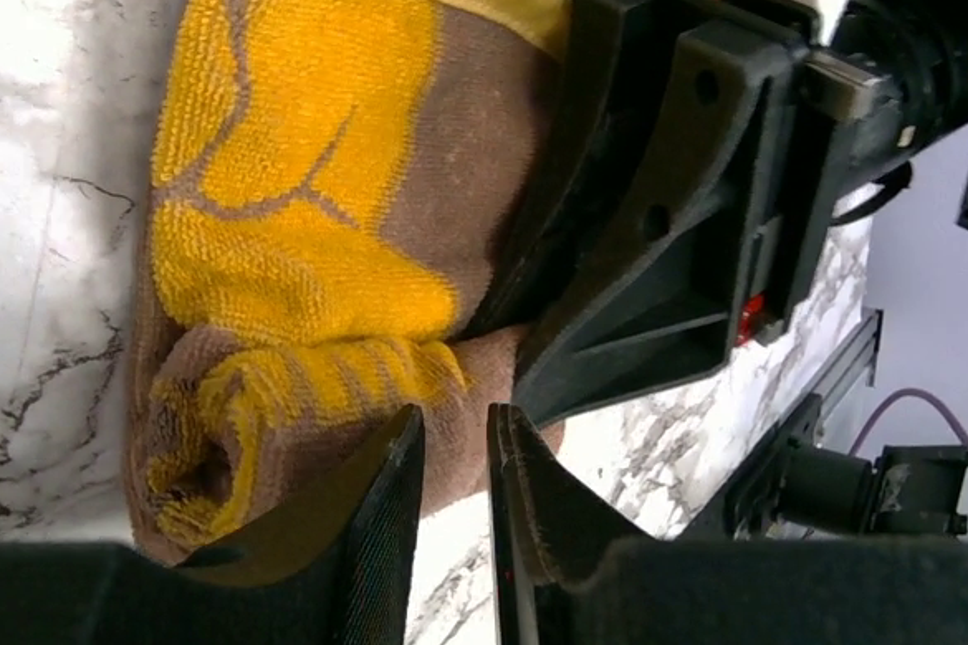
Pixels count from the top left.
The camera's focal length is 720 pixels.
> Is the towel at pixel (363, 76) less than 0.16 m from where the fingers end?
yes
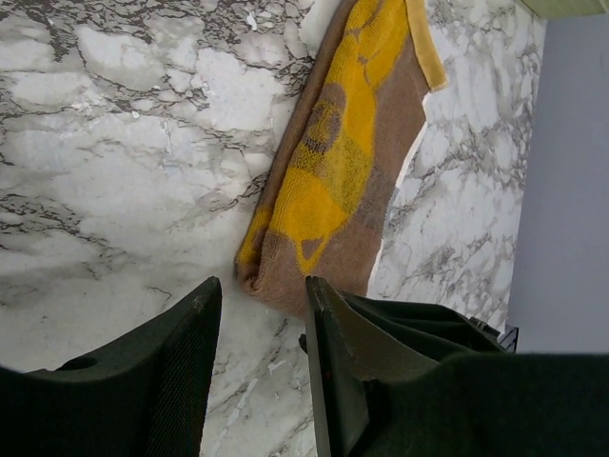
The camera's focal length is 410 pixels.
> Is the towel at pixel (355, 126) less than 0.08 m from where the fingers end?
no
